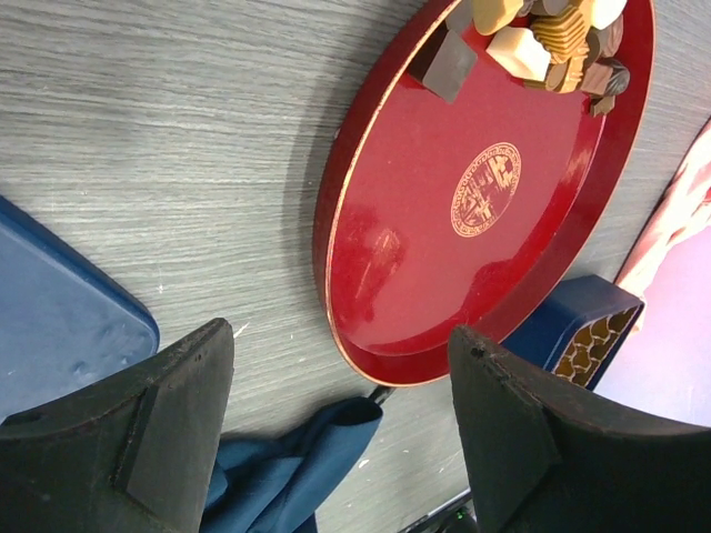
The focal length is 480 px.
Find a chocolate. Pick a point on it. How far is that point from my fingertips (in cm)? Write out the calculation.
Where the fingertips would meet: at (338, 327), depth: about 14.9 cm
Chocolate: at (446, 58), depth: about 22.7 cm
Ahead = object depth - fingertip depth = 22.7 - 14.9 = 7.8 cm
Right of the fingertips: about 5.0 cm
Down from the fingertips: about -11.8 cm
Distance = sqrt(ahead^2 + right^2 + down^2) = sqrt(7.8^2 + 5.0^2 + (-11.8)^2) = 15.0 cm
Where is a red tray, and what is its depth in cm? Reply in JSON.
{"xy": [436, 260], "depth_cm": 34.1}
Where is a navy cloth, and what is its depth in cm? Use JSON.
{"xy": [276, 476], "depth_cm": 30.8}
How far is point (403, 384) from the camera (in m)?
0.35
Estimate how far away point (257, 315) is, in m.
0.27
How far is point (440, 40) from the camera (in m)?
0.22
